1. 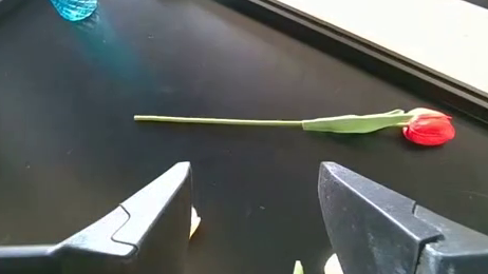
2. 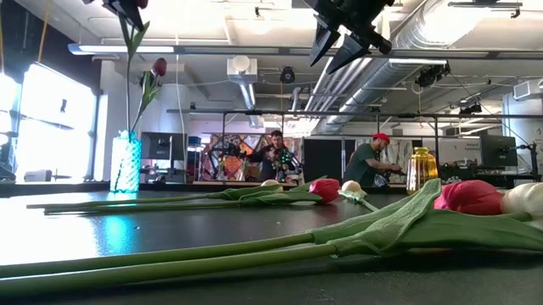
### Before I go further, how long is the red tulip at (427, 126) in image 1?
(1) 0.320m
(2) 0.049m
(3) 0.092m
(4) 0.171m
2

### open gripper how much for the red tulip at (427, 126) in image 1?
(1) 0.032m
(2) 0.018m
1

